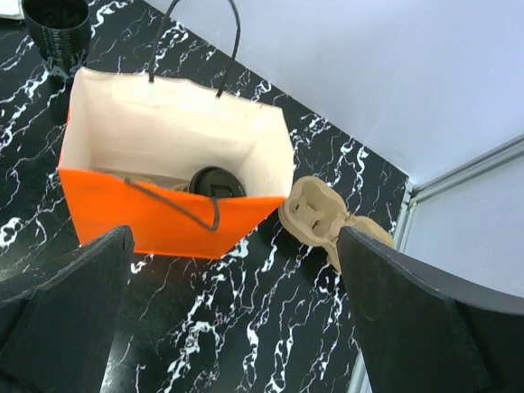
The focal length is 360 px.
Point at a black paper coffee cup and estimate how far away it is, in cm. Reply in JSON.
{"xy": [57, 18], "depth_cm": 56.0}
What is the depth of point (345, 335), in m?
0.595
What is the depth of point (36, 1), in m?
0.517
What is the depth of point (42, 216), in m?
0.522
